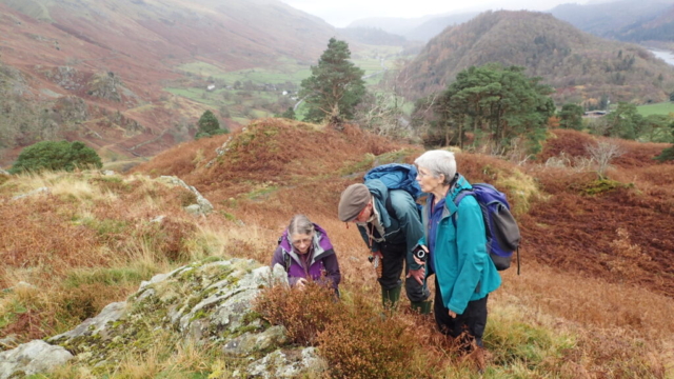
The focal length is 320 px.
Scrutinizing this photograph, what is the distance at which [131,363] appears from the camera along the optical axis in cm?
226

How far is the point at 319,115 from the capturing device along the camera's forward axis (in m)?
26.3

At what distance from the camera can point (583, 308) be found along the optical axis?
514 cm

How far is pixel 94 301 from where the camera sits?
3375 mm

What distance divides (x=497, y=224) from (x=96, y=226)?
590cm

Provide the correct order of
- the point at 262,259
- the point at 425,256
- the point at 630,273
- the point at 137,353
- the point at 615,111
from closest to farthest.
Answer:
the point at 137,353 < the point at 425,256 < the point at 262,259 < the point at 630,273 < the point at 615,111

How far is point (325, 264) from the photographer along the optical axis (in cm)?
303

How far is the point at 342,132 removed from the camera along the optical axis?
20.6m

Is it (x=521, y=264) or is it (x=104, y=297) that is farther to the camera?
(x=521, y=264)

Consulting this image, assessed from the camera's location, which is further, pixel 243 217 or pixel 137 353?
pixel 243 217

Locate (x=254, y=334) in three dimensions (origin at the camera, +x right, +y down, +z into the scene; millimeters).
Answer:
(-642, 1124, 2477)

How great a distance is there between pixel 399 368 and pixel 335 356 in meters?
0.43

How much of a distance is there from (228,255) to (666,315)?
7.29m

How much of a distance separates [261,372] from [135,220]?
4.52 meters

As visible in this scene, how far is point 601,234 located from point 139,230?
12.1 meters

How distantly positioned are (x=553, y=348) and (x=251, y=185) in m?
12.6

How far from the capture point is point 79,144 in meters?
16.9

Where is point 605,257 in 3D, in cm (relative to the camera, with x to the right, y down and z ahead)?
(722, 183, 859)

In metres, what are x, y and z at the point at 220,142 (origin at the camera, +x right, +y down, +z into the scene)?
(-6.61, -2.66, 18.12)

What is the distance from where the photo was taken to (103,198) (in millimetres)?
7000

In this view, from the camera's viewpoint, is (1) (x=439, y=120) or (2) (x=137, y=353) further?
(1) (x=439, y=120)

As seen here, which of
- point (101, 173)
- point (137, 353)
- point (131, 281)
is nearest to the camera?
point (137, 353)

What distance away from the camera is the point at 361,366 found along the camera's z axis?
2.03 metres
